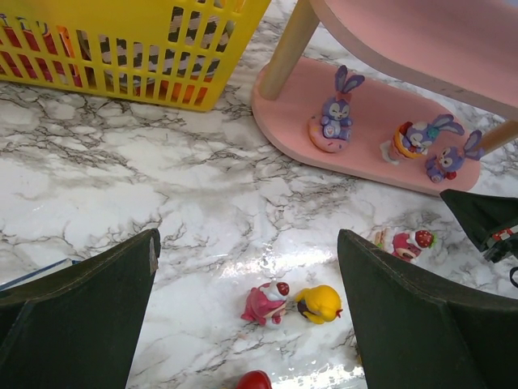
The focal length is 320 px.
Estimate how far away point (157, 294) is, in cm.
32.0
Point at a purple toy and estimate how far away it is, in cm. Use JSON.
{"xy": [441, 168], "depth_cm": 45.6}
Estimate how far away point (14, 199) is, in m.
0.31
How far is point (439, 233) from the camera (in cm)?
47.4
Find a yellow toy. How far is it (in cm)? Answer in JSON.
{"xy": [319, 304], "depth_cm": 32.0}
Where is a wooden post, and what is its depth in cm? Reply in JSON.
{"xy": [303, 23], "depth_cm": 31.9}
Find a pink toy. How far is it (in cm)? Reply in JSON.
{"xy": [267, 299], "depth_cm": 29.9}
